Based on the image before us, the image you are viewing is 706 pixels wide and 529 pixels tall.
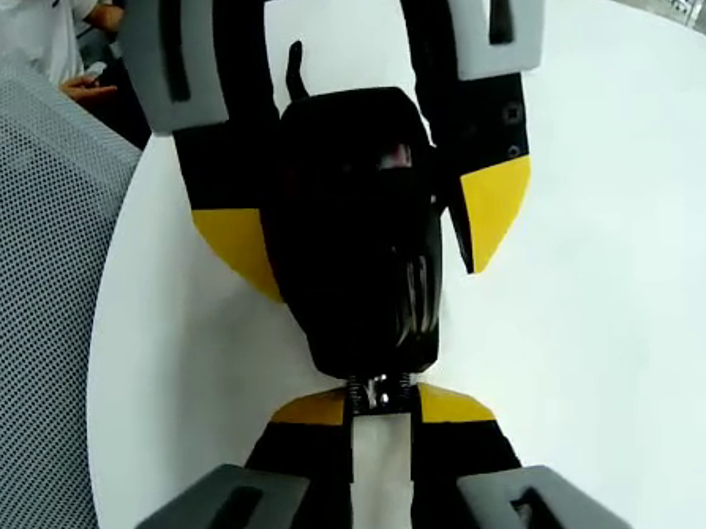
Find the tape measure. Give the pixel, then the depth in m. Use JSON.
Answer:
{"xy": [349, 236], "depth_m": 0.077}

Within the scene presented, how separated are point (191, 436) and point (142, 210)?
0.484ft

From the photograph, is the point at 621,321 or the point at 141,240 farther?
the point at 141,240

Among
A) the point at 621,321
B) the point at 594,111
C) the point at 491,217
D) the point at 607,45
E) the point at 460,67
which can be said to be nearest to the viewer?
the point at 460,67

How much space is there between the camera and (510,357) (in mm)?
126

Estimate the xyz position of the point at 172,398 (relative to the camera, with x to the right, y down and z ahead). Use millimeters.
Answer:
(-90, 68, 139)

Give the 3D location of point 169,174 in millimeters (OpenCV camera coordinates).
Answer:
(-131, -60, 204)

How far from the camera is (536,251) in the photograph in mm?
143

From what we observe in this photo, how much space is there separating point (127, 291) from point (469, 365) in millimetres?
190

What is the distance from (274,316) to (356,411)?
5.8 cm

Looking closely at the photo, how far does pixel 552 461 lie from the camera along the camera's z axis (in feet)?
0.338

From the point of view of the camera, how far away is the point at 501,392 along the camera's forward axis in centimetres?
12.1

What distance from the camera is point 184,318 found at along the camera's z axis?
156 millimetres

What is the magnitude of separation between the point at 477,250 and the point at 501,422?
0.243ft

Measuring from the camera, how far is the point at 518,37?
5.3 cm

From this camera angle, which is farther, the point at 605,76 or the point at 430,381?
the point at 605,76

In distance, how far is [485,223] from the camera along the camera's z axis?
3.56 inches

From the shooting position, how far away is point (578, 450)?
4.01 inches
